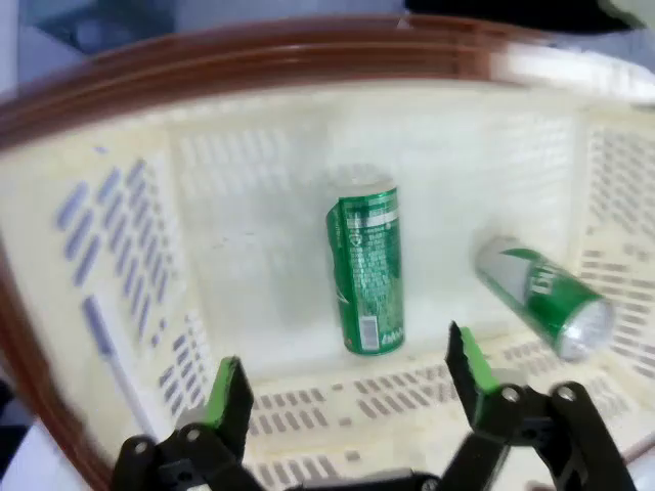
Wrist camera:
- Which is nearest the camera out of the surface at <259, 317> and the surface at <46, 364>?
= surface at <46, 364>
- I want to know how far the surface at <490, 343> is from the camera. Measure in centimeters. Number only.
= 34.8
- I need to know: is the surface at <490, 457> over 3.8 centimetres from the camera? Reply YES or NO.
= YES
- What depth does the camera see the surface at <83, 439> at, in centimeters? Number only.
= 9.9
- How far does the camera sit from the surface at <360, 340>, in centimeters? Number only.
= 27.5
